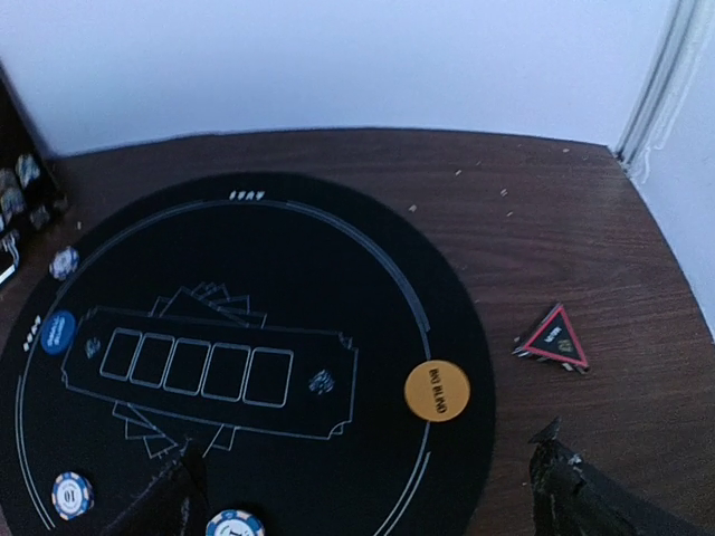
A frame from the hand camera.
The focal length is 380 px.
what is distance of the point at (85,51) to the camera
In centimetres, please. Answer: 37.5
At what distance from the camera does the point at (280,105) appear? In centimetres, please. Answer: 47.4
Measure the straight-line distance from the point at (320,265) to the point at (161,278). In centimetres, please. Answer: 15.8
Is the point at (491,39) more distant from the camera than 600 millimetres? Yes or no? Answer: No
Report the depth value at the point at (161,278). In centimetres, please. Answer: 33.4
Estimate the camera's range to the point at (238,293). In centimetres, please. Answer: 32.4
